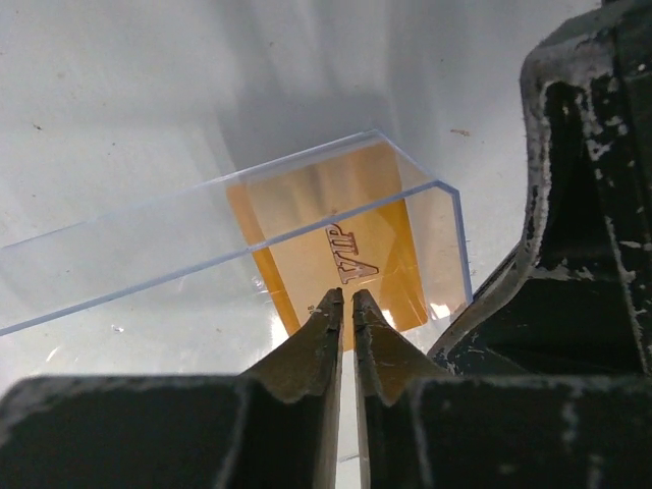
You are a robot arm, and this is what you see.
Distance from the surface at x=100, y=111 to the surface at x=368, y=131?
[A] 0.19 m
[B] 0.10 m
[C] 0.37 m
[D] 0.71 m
[B] 0.10 m
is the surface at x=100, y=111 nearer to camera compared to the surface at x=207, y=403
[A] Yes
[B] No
[B] No
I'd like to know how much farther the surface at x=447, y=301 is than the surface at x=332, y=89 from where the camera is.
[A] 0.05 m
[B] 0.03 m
[B] 0.03 m
